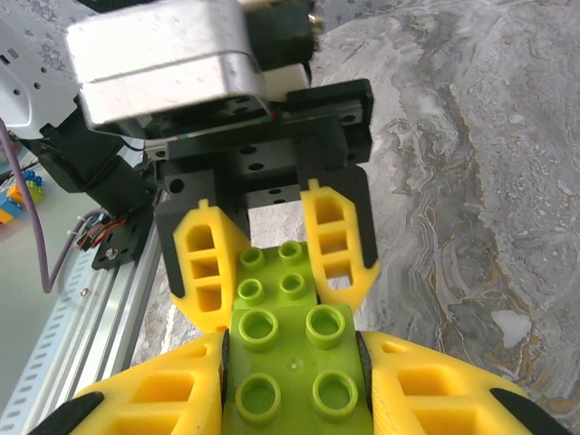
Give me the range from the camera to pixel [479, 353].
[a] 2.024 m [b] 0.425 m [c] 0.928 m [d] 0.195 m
[d]
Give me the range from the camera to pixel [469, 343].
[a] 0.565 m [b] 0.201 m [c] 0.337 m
[b]
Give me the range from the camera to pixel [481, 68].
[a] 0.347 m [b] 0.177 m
[a]
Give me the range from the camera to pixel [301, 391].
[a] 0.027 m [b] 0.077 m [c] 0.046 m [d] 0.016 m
[b]
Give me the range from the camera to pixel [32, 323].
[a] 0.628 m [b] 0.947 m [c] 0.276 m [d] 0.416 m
[d]
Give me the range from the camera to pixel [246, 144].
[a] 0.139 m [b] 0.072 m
[a]
